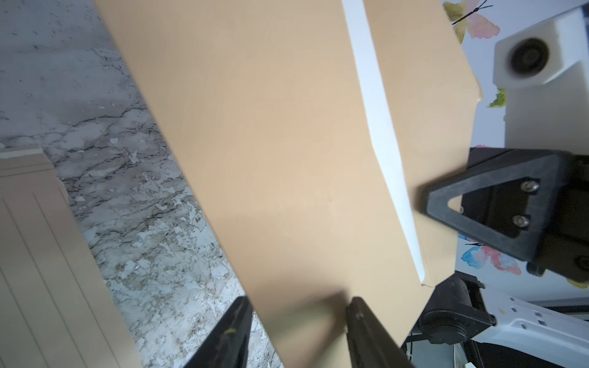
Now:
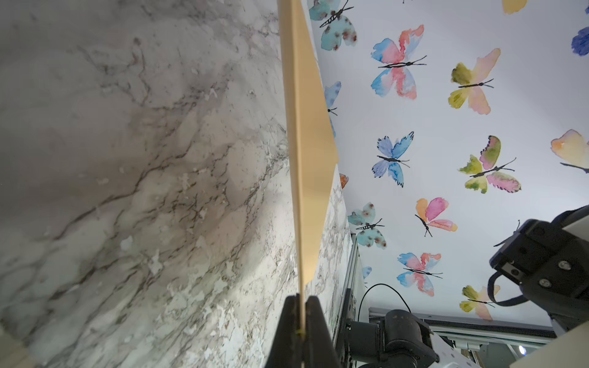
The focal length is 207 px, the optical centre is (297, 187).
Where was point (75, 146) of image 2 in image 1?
[86, 91]
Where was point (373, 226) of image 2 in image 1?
hidden
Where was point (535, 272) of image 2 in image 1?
moved
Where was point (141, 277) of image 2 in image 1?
[123, 162]
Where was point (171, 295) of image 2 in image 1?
[146, 180]
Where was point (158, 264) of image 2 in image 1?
[136, 159]
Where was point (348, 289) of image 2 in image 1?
hidden
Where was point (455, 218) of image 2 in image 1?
hidden
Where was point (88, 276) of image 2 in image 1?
[89, 150]
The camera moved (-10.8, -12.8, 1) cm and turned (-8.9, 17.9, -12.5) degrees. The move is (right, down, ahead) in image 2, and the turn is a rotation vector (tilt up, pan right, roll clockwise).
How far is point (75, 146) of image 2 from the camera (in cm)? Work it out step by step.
In image 1: (86, 91)
Lens distortion: small
With the camera's turn undone = (86, 91) rotated by (8.9, -17.9, 12.5) degrees = (-119, -118)
Parallax in y = -118 - 146 = -264 px
Pixels from centre = -118 - 187 = -305 px
Depth = (focal length * move down - pixels from centre * move ahead) / parallax = (207 * (-12.8) - (-305) * 1) / (-264) = (-2649.6 - (-305)) / (-264) = -2344.6 / (-264) = 8.9 cm
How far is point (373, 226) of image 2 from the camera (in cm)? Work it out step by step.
In image 1: hidden, so can't triangulate
Depth by eye: about 66.9 cm
